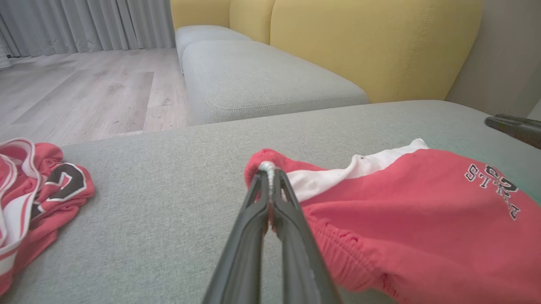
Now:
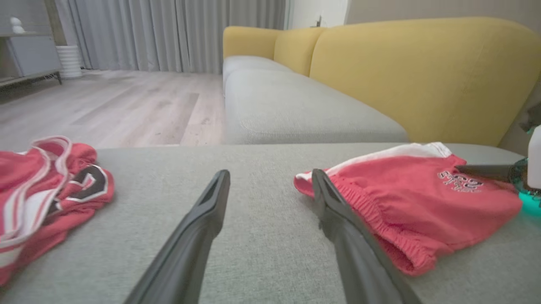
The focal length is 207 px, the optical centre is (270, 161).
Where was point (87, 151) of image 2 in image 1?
[52, 150]
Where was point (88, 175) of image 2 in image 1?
[63, 174]
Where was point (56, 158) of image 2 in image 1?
[20, 162]
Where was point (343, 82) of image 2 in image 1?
[304, 48]
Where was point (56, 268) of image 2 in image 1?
[56, 266]
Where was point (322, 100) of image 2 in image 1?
[285, 69]
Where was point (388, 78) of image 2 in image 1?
[347, 42]
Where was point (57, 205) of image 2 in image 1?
[39, 208]
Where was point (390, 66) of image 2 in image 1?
[348, 29]
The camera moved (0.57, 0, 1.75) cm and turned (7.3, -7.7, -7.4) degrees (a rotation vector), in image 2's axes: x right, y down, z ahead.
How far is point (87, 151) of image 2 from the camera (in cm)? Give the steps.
In image 1: (52, 150)
Lens distortion: too large to triangulate
Estimated depth: about 28.2 cm
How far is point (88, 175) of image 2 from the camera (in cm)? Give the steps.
In image 1: (63, 174)
Lens distortion: too large to triangulate
Estimated depth: about 21.8 cm
